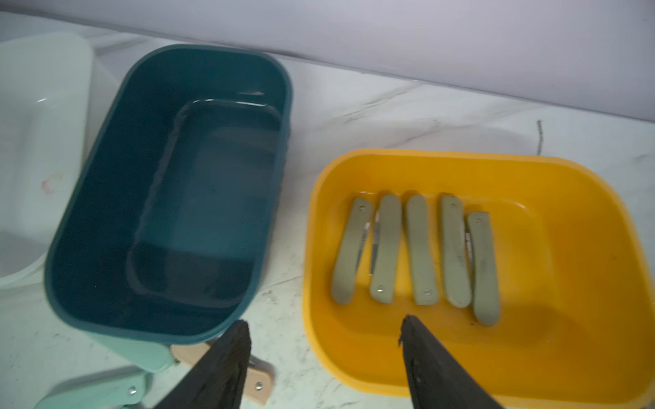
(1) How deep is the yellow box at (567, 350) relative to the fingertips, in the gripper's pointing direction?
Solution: 2.5in.
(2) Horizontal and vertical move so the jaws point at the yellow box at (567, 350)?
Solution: 8.3in right / 4.3in down.
